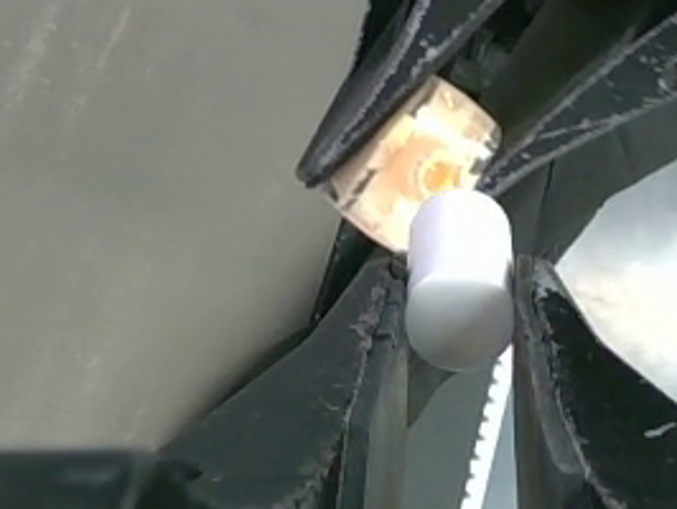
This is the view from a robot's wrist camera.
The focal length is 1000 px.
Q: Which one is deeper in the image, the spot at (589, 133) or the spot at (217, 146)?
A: spot at (217, 146)
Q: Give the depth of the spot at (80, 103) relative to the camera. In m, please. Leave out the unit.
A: 0.502
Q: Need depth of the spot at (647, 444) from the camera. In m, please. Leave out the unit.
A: 0.081
